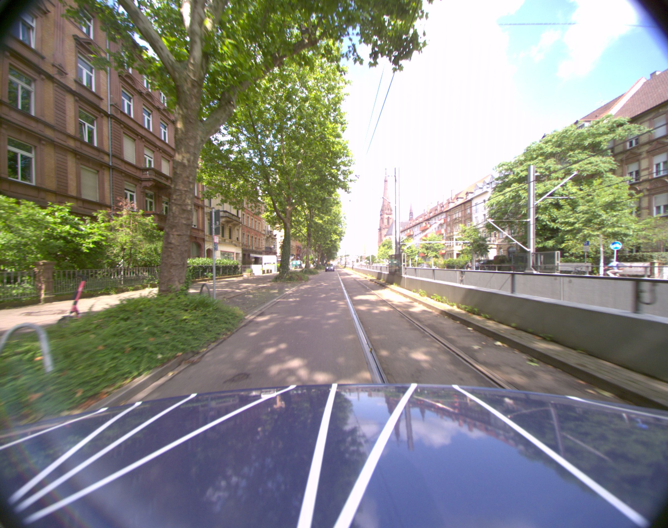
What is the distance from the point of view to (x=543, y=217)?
23.6 m

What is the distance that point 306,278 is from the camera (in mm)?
20333

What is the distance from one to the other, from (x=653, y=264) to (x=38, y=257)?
3611 centimetres

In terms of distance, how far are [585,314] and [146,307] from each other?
16.5m

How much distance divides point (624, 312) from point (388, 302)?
9269 millimetres

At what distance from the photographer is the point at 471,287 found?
65.2ft

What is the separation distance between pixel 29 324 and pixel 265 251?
4906 centimetres

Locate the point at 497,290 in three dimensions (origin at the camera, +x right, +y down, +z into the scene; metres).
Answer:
(11.51, 1.67, 16.62)

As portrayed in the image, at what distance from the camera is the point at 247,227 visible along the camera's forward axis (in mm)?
43672

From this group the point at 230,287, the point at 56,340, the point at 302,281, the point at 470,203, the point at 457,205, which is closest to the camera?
the point at 56,340

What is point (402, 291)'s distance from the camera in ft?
38.9

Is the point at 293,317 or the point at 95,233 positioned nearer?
the point at 293,317

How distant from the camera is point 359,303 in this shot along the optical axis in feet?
31.4

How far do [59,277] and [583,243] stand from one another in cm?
3209

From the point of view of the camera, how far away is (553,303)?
12387 mm

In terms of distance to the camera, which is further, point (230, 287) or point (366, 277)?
point (366, 277)

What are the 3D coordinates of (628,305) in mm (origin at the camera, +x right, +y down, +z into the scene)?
(11579, 1543, 9257)

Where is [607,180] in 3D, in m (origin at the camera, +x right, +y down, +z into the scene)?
(27.20, -8.60, 23.43)

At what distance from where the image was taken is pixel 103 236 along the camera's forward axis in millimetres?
10424

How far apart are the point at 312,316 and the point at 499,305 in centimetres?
493

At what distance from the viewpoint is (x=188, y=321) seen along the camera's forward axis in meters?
4.94

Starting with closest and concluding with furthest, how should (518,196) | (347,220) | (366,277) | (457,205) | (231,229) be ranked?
(366,277) → (518,196) → (231,229) → (457,205) → (347,220)

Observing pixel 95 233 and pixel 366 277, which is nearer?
pixel 95 233
